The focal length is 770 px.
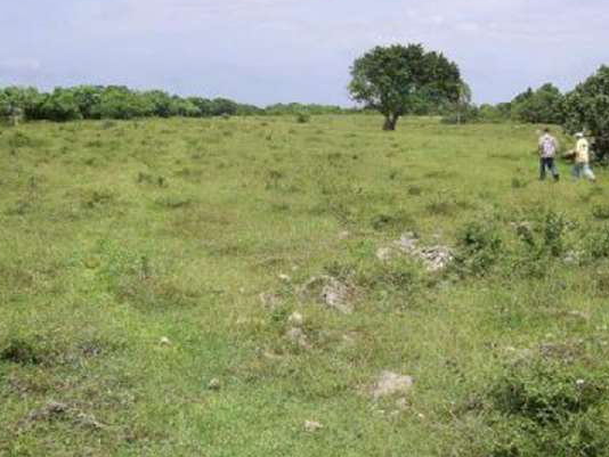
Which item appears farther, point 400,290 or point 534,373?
point 400,290

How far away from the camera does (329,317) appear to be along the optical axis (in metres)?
11.5

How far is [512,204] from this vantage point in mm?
20581

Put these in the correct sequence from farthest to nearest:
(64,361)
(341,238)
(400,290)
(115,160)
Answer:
(115,160), (341,238), (400,290), (64,361)

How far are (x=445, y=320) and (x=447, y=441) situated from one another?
3.86 metres

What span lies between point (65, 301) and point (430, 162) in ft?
65.0

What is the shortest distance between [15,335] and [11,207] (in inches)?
431

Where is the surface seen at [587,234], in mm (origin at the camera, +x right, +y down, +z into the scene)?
(5889, 118, 16071)

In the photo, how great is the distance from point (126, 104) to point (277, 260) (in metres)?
47.9

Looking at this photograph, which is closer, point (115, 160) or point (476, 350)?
point (476, 350)

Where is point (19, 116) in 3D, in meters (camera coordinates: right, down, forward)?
(-18.81, -7.39, 51.13)

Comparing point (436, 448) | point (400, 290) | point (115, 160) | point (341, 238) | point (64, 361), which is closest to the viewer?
point (436, 448)

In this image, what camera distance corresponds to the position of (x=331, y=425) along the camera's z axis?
8.18 metres

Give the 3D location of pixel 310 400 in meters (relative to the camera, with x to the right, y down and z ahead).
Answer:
(0.07, 1.98, 8.93)

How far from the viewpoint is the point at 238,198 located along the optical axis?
2189 centimetres

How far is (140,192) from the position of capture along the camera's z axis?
22702mm

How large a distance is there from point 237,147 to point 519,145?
13.2 meters

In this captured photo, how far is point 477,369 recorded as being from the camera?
9480 mm

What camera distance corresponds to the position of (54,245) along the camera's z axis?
52.1ft

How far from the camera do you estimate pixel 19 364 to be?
9.15 m

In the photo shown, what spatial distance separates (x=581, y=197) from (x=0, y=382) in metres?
17.2

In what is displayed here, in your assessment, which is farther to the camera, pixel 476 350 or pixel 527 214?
pixel 527 214

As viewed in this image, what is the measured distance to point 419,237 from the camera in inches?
663
